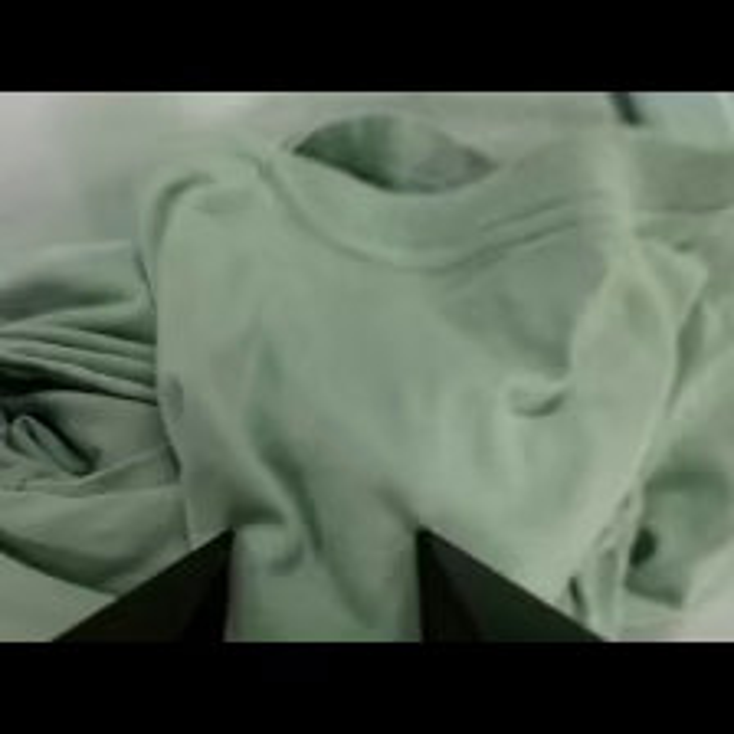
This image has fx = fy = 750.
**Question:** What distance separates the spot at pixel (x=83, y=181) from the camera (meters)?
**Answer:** 0.273 m

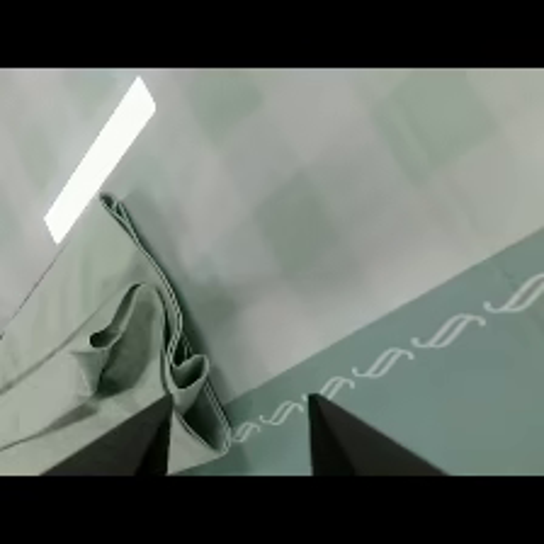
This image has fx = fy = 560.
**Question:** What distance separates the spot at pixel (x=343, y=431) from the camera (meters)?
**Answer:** 0.159 m

